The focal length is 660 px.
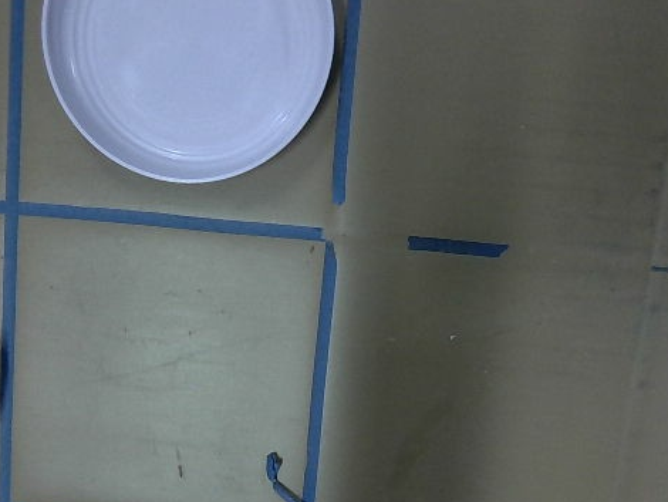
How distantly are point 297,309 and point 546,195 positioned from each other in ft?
0.66

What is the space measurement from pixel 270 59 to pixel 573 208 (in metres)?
0.24

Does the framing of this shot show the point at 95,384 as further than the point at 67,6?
Yes

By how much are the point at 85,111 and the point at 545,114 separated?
1.072 feet

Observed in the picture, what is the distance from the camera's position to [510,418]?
1.643 ft

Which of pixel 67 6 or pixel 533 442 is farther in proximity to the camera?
pixel 533 442

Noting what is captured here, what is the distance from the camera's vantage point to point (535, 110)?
1.571ft

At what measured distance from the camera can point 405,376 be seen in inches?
19.61

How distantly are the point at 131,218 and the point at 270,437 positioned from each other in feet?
0.65

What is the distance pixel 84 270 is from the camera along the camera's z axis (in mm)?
492

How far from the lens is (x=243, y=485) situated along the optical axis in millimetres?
508

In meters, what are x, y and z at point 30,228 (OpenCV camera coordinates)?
(-0.226, -0.017, 0.489)

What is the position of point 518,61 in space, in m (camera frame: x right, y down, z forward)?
(0.131, -0.135, 0.476)

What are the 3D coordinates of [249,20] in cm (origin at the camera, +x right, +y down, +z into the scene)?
(-5.9, -16.2, 47.0)

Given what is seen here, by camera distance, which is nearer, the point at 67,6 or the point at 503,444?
the point at 67,6

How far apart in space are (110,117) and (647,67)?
0.39 metres

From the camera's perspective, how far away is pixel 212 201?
19.14 inches

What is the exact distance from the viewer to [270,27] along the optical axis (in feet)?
1.54

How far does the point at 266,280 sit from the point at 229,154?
3.79 inches

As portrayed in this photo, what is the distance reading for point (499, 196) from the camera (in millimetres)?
485

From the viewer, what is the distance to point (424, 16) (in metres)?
0.47
